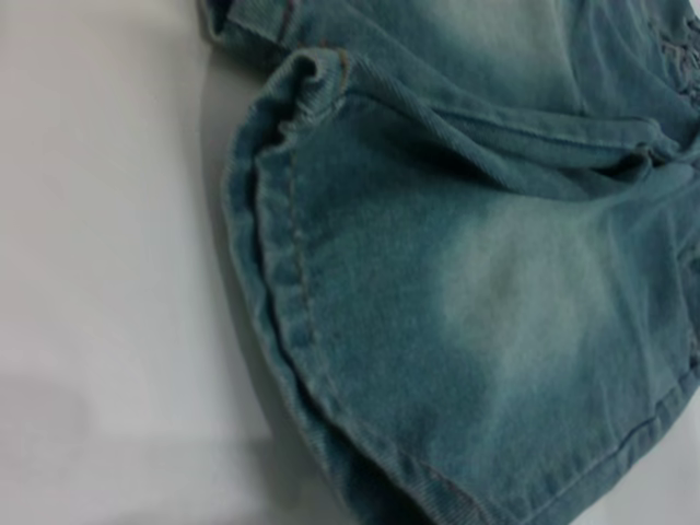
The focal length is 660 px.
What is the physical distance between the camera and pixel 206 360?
0.532ft

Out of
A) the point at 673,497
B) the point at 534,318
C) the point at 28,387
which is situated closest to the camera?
the point at 28,387

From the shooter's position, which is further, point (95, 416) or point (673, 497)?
point (673, 497)

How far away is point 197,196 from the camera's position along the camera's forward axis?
0.166 metres

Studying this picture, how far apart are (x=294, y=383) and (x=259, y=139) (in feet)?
0.209

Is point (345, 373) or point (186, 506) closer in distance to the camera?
point (186, 506)

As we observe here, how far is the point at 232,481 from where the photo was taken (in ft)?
0.537

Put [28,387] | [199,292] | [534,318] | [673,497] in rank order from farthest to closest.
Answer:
[673,497] > [534,318] > [199,292] > [28,387]

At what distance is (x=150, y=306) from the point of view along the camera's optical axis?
0.153 metres

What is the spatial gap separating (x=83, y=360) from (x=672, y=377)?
372 mm

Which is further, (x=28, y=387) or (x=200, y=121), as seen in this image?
(x=200, y=121)

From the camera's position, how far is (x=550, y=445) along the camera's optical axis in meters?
0.276

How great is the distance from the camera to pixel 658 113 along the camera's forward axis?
425 millimetres

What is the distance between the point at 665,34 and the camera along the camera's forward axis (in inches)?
19.07

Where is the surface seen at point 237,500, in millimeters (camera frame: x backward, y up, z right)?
(-164, -58, -26)

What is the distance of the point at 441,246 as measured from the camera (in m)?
0.230

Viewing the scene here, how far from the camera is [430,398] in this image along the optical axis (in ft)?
0.710

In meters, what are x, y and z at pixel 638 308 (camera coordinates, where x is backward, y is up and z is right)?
(-0.368, -0.024, 0.162)

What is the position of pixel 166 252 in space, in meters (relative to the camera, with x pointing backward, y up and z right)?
(-0.158, 0.003, -0.042)

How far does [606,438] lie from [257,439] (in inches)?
8.23

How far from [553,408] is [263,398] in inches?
6.16

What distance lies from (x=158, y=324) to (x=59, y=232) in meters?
0.030

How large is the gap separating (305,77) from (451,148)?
66mm
